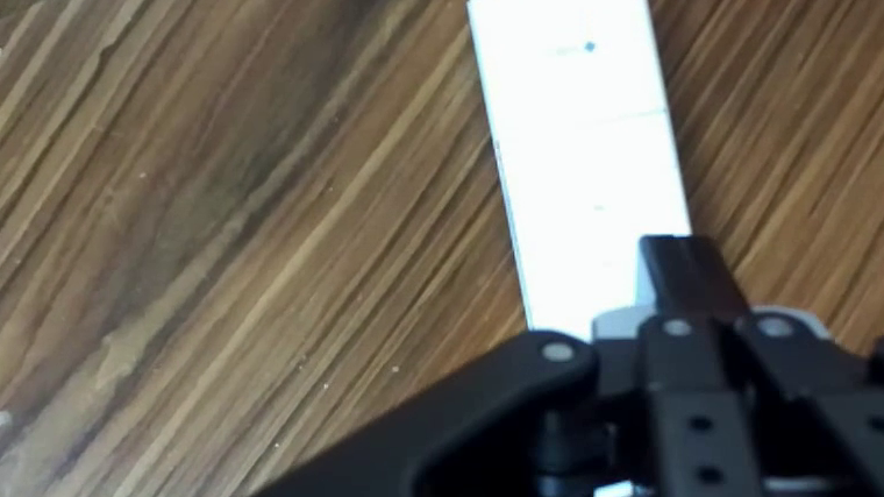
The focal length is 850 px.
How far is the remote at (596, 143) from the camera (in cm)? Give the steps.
Actual size ≈ 4.4 cm
Opposite edges: (497, 163), (672, 129)
Size in pixels = √((672 − 497)² + (163 − 129)²) = 178 px
Depth = focal length × actual size / size in pixels = 850 × 4.4 / 178 = 21.0 cm
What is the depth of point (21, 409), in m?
0.22
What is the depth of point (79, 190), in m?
0.22
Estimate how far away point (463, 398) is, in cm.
10.9
